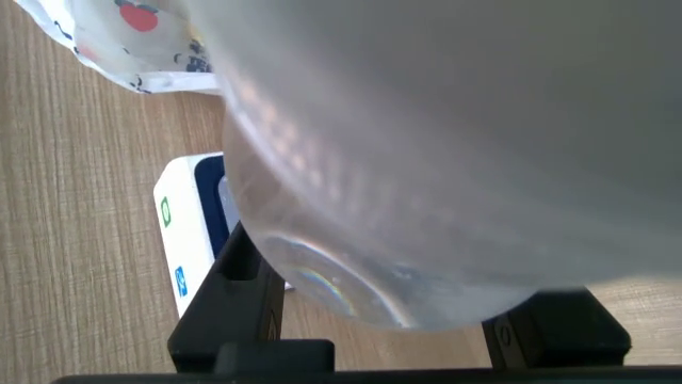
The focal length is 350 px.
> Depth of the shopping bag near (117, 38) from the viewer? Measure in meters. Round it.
0.25 meters.
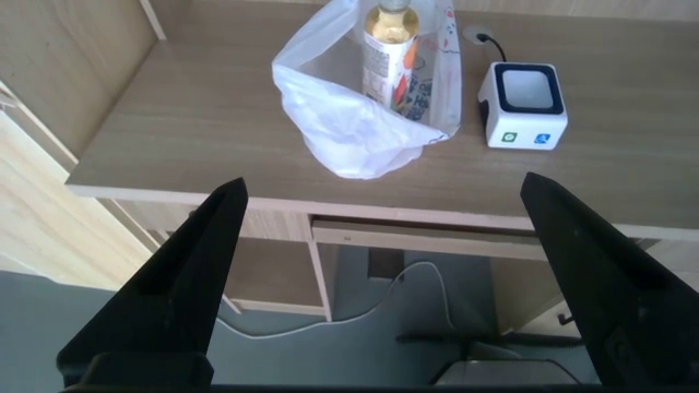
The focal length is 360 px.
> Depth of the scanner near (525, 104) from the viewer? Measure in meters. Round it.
0.49 meters.
